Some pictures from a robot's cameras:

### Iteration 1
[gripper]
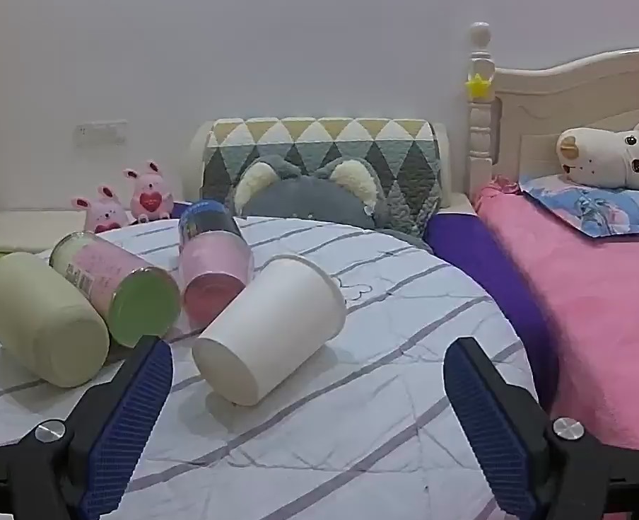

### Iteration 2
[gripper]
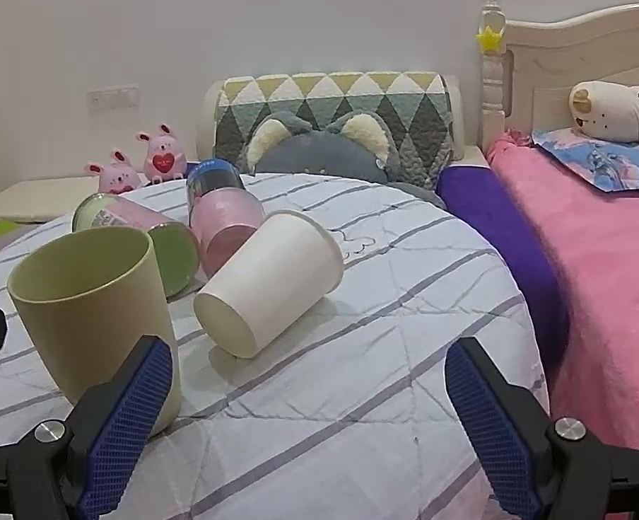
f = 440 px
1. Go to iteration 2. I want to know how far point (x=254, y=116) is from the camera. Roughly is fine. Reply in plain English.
Point (x=254, y=116) appears at a camera distance of 116 cm.
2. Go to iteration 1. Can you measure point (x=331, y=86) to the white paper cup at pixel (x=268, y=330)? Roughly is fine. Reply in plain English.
In the real scene, point (x=331, y=86) and the white paper cup at pixel (x=268, y=330) are separated by 122 cm, point to point.
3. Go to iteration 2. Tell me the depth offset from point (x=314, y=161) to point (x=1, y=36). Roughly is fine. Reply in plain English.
The depth gap between point (x=314, y=161) and the farther point (x=1, y=36) is 28 cm.
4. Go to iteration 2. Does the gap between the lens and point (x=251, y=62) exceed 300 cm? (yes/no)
No.
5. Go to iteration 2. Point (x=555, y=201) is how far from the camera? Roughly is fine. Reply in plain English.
The depth of point (x=555, y=201) is 84 cm.
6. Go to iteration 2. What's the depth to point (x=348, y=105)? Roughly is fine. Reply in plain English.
From where the picture was taken, point (x=348, y=105) is about 112 cm away.
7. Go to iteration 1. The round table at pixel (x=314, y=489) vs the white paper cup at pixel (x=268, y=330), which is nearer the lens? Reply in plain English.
Depth-wise, of the round table at pixel (x=314, y=489) and the white paper cup at pixel (x=268, y=330), the nearer is the round table.
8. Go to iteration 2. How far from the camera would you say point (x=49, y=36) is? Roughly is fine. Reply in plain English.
Point (x=49, y=36) has a depth from the camera of 129 cm.
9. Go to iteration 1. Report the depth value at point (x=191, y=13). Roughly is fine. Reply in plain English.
The camera's distance to point (x=191, y=13) comes out to 123 cm.
